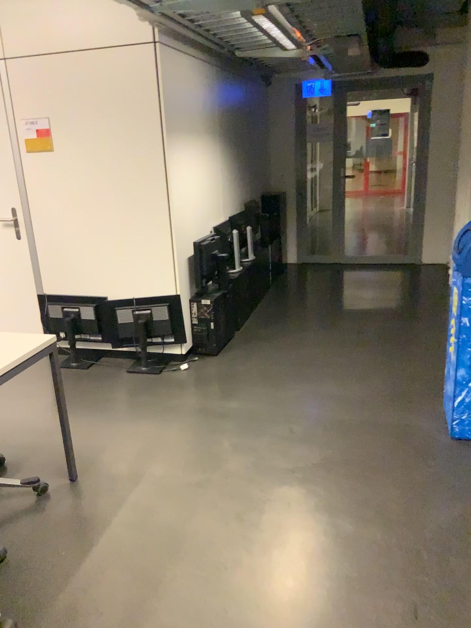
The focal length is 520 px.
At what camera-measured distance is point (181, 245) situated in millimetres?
3605

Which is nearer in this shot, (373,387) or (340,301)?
(373,387)

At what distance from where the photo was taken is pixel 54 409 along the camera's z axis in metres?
3.14

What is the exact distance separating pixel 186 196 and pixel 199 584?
8.30 feet

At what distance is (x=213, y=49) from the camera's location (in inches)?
152

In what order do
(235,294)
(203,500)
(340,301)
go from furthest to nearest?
(340,301), (235,294), (203,500)

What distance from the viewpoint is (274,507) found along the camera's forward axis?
2207 mm

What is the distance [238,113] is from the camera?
15.7 ft

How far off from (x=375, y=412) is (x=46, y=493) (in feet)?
5.78

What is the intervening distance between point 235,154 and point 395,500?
136 inches

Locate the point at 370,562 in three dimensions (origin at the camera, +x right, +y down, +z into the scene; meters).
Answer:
(0.50, 0.93, 1.91)

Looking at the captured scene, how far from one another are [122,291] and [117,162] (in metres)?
0.90

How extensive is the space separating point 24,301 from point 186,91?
196 centimetres

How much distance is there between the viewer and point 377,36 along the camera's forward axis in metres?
3.82

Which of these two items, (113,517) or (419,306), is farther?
(419,306)

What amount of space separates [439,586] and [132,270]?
2.63 meters

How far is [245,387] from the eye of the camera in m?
3.33

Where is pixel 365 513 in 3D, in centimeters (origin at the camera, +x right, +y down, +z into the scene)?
(54, 85, 216)

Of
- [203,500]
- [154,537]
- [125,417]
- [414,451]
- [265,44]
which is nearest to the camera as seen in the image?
[154,537]

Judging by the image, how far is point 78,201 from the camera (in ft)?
11.8

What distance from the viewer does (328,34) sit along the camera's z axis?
3.46 metres

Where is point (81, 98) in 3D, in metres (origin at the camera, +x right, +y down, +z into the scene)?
(-0.99, -1.35, 3.37)

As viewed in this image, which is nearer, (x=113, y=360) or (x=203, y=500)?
(x=203, y=500)
